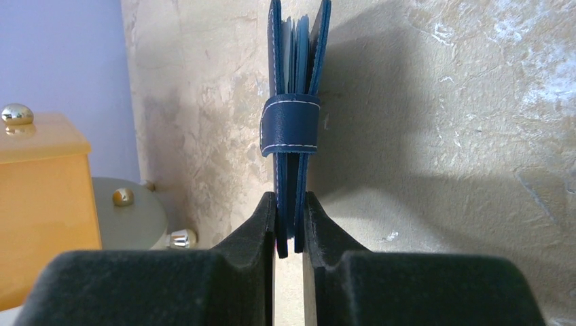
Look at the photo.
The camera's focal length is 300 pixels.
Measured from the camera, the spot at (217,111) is 27 cm away.
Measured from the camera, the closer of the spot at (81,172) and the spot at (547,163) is the spot at (547,163).
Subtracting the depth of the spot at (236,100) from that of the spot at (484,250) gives -12 cm.
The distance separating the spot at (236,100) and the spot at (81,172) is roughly 14 cm.
